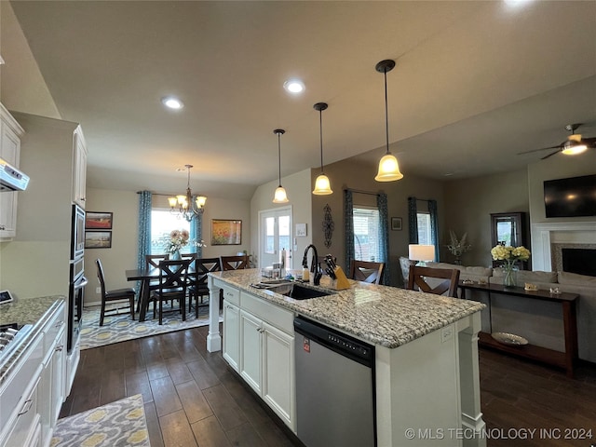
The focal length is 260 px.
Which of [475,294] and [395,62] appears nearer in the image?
[395,62]

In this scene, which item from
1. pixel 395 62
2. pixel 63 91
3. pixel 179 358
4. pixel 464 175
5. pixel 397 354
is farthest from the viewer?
pixel 464 175

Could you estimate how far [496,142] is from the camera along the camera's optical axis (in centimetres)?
427

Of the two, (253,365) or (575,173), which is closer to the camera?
(253,365)

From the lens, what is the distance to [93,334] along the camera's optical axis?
366 centimetres

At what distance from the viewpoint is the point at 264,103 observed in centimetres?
247

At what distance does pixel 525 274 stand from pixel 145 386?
432 cm

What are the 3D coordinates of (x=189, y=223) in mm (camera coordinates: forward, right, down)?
(6281, -2635, 11)

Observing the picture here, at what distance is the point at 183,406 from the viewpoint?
84.4 inches

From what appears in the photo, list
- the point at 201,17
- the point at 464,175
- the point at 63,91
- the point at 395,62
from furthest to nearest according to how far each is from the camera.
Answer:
the point at 464,175 → the point at 63,91 → the point at 395,62 → the point at 201,17

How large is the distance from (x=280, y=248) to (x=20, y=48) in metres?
4.72

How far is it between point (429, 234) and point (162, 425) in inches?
280

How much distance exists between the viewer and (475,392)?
1.65 metres

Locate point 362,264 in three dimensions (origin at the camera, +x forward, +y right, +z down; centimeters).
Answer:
(293, 73, 47)

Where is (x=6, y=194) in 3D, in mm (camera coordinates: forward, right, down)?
(1780, -2010, -202)

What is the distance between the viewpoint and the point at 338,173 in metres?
5.31

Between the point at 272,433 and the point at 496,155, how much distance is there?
19.2 feet

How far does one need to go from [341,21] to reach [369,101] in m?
1.00

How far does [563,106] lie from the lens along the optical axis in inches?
118

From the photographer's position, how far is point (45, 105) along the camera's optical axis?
7.73ft

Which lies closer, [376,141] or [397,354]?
[397,354]

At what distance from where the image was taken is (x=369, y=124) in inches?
116

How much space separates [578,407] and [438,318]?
73.9 inches
